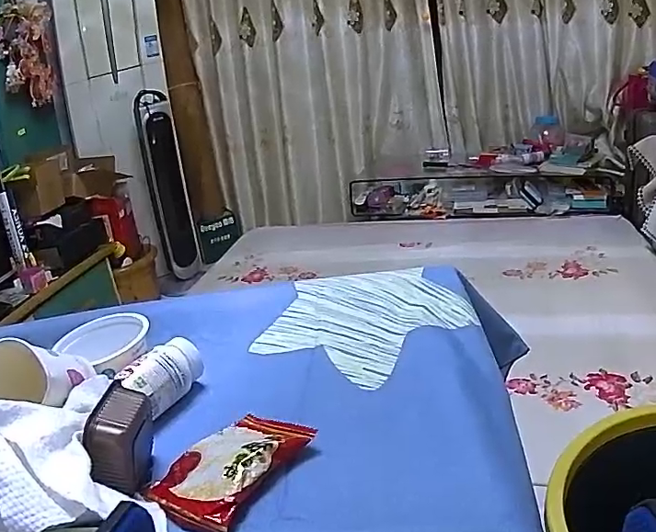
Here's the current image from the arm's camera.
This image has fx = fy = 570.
Q: Could you estimate how far the spot at [457, 2] is from the camera? Give it in inches. Number only.
A: 101.0
Q: Check whether the spot at [592, 435] lies at a greater depth than the spot at [500, 96]. Reply YES or NO.
A: NO.
Q: is the spot at [15, 530] more distant from the lens than the spot at [518, 444]
Reply YES or NO.
A: NO.
Q: Check which of the spot at [144, 378] and the spot at [619, 404] is farther from the camera.
A: spot at [619, 404]
Q: Estimate how far the spot at [15, 530] lies from the spot at [518, 444] in the physical scene. Give it in inches. Number only.
A: 13.1
Q: What distance separates the spot at [144, 378] from the spot at [457, 2]? Give it in inches. Number only.
A: 105.8
